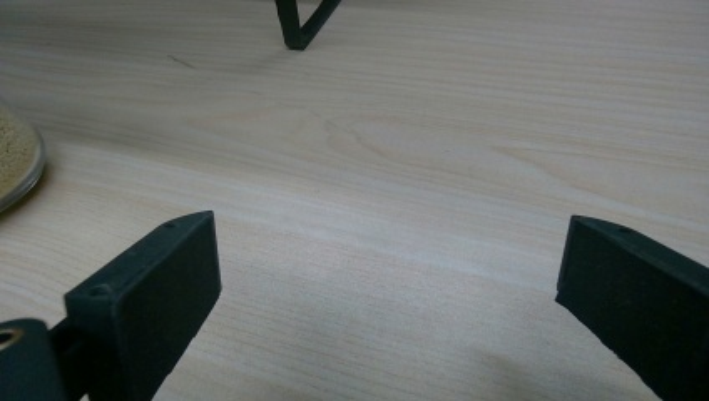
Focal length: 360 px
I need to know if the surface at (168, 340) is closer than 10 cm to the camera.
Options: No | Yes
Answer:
Yes
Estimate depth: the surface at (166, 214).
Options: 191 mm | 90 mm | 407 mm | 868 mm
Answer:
191 mm
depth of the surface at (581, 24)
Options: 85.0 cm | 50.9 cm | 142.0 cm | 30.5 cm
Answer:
30.5 cm
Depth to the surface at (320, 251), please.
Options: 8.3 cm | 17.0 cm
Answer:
17.0 cm
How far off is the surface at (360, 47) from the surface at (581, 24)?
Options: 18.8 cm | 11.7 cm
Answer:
18.8 cm
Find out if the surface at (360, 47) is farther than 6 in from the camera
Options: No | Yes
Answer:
Yes
